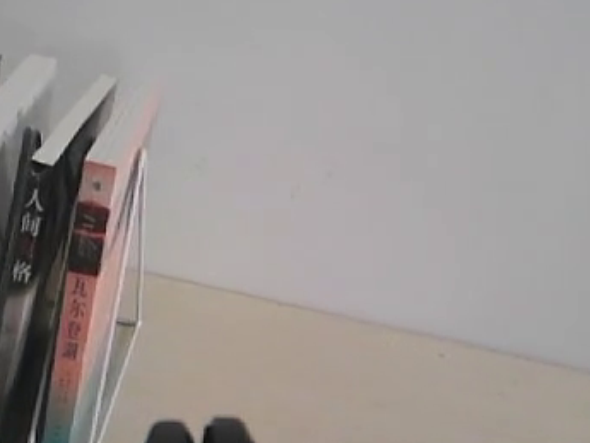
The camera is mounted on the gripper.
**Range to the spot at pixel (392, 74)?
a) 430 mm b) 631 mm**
b

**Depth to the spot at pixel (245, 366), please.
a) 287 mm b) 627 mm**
b

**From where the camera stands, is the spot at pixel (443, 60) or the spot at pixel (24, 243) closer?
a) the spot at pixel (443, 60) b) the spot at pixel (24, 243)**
b

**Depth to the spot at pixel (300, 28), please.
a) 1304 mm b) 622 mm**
b

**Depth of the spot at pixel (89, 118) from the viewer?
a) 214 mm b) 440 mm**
b

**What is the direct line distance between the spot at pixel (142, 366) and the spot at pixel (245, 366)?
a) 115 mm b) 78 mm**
b

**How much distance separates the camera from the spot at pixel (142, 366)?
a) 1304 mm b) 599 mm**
b

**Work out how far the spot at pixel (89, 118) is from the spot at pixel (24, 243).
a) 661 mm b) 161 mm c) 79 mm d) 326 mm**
c

